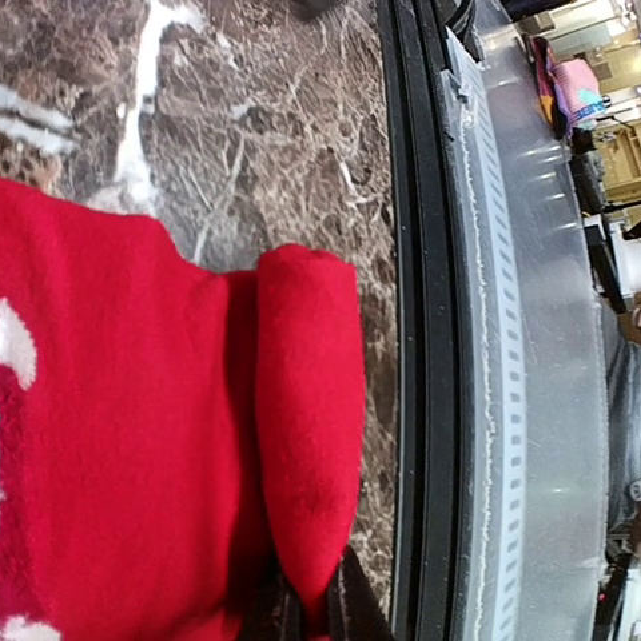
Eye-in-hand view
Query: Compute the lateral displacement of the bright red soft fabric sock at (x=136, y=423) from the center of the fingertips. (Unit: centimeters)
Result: 2.9cm to the left to line up with the bright red soft fabric sock at (x=136, y=423).
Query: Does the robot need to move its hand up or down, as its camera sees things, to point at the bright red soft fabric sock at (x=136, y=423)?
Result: Up, in the image.
